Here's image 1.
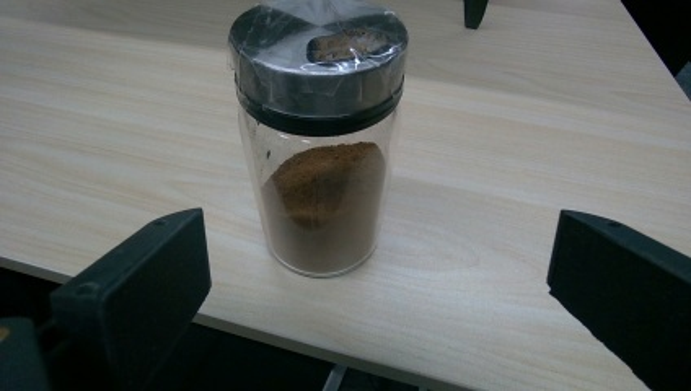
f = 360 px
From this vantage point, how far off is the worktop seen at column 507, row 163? 25.8 centimeters.
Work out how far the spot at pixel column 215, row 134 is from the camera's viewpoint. 27.0 centimeters.
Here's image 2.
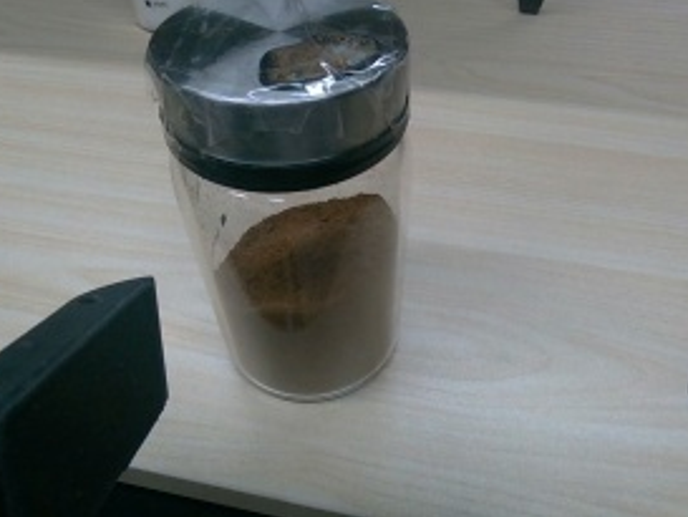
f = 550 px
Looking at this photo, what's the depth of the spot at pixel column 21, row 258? 25.3 centimeters.
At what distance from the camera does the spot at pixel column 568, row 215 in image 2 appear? 25.8 centimeters.
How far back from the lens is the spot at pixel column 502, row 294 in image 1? 18.9 centimeters.
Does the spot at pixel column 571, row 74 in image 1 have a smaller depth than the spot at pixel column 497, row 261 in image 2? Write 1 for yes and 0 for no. 0
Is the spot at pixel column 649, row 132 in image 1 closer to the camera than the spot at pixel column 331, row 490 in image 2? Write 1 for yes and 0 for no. 0
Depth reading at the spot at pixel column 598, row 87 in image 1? 33.2 centimeters.
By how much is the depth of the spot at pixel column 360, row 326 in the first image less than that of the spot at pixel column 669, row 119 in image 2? 13.6 centimeters.
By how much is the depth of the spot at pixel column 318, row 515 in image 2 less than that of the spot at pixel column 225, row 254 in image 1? 2.7 centimeters.
